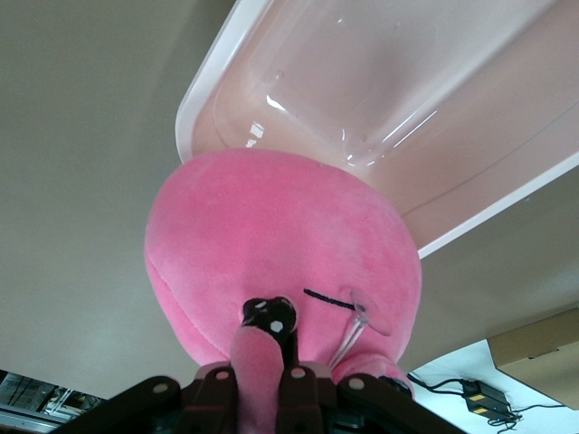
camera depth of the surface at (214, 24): 0.323 m
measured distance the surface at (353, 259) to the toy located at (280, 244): 0.040 m
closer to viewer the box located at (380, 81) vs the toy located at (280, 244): The toy
